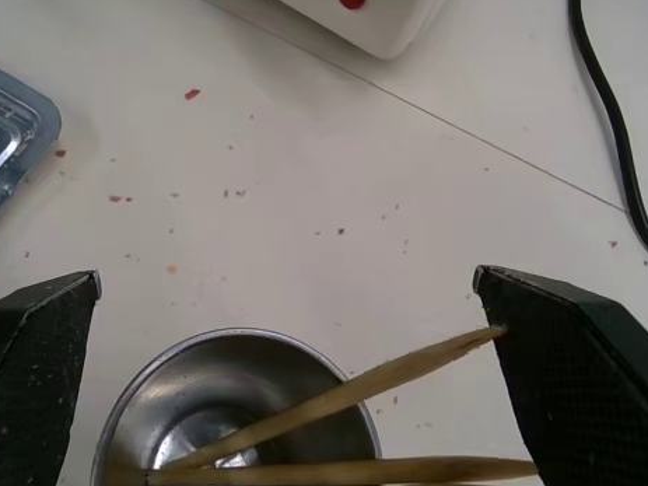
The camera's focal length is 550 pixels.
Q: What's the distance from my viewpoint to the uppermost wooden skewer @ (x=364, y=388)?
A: ~14.2 cm
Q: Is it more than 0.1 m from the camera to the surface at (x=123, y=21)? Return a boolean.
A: true
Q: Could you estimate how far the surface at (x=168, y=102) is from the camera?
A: ~25.0 cm
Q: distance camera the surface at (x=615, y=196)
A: ~28.5 cm
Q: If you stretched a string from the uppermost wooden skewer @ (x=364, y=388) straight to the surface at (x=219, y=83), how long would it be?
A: ~17.6 cm
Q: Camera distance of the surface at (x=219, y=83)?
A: ~26.1 cm
